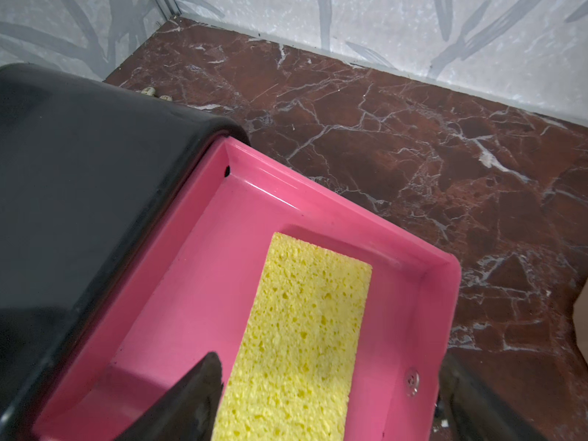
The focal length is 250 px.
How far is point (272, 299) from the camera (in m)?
0.16
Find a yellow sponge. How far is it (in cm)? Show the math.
Location: (285, 398)
Endpoints: (243, 336), (354, 365)
Size in the image = sqrt((354 - 243)^2 + (365 - 336)^2) = 115 px
True size ≈ 7.3 cm
Depth = focal length * true size / size in the image = 250 * 7.3 / 115 = 15.9 cm
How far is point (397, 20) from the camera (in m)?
0.38
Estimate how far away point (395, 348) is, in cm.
18.6
